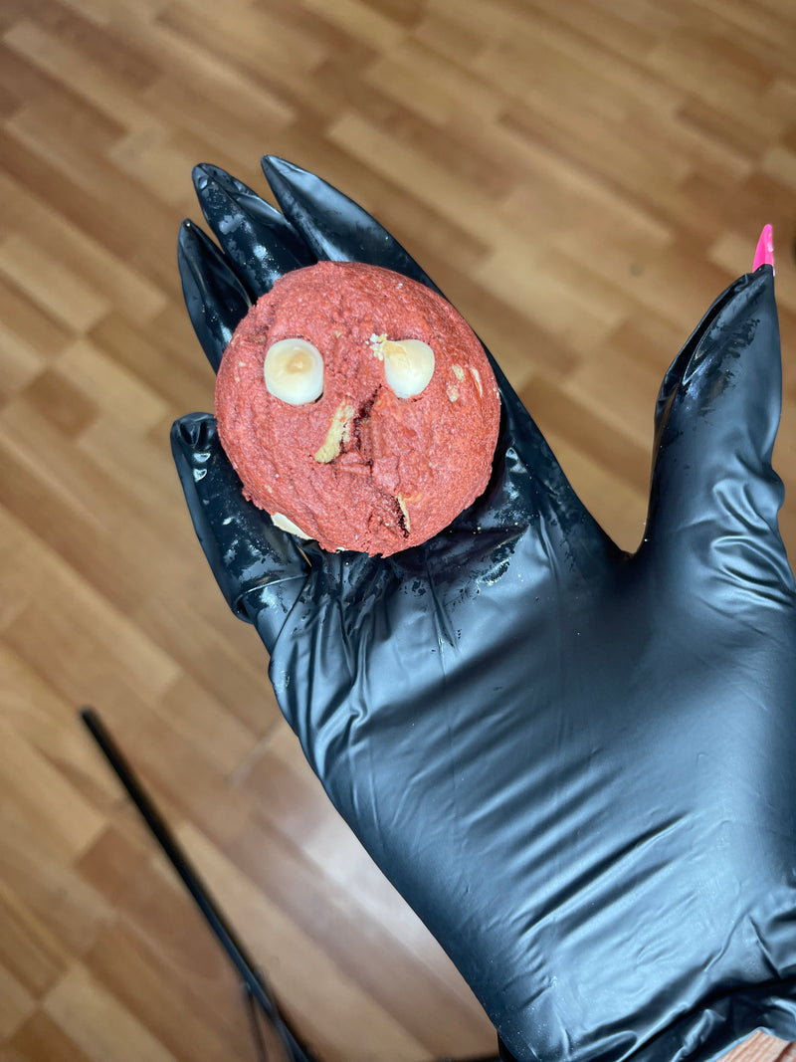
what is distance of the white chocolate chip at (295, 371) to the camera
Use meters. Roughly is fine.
It's 0.23 meters away.
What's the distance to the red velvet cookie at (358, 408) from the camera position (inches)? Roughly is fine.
Around 9 inches.
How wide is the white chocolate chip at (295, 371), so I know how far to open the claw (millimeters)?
Probably around 15 millimeters.
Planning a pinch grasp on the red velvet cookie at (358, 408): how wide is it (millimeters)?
It's about 66 millimeters across.
